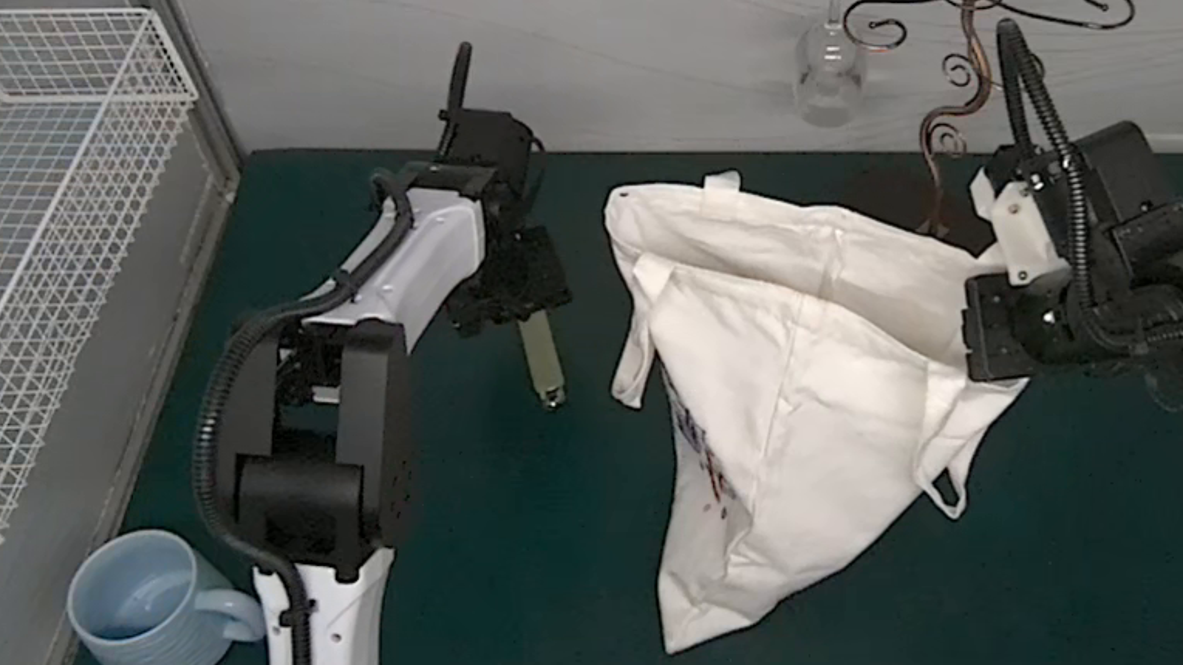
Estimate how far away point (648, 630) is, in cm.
89.4
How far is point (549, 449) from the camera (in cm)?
103.0
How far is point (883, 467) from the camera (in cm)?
79.1
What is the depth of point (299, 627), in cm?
61.4
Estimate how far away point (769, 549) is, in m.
0.82
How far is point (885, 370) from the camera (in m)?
0.76
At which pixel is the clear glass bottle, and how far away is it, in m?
(831, 87), 1.027 m
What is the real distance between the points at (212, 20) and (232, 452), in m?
0.67
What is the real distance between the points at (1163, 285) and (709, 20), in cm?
68.3
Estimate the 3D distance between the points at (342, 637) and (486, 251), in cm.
27.6
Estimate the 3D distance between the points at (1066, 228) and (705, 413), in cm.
29.8
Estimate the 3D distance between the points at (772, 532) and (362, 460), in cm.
31.8
